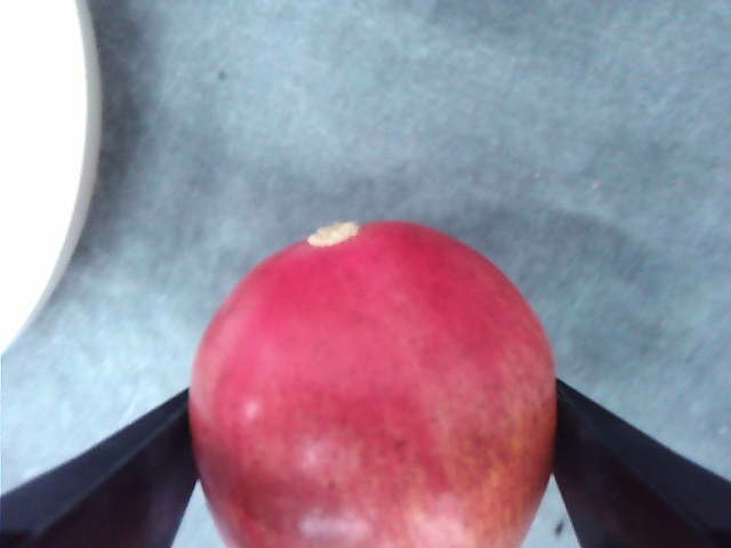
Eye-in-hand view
- the point at column 133, row 158 depth value: 155 millimetres
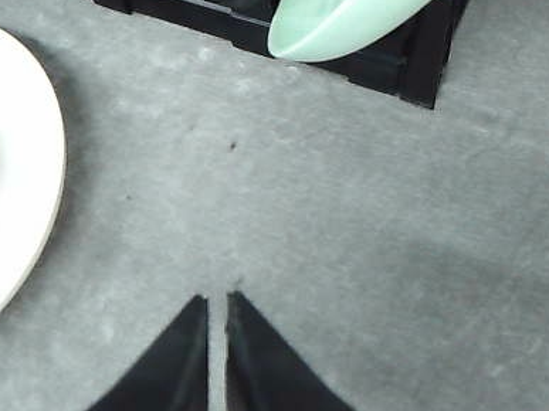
- the point at column 48, row 64 depth value: 340 millimetres
